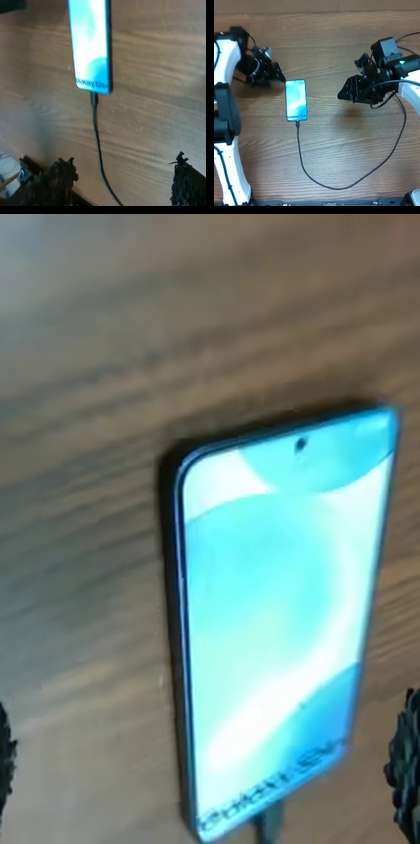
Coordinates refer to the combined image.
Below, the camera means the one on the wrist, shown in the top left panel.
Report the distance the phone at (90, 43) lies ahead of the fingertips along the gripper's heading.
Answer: 213 mm.
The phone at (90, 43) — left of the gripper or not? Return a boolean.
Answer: True
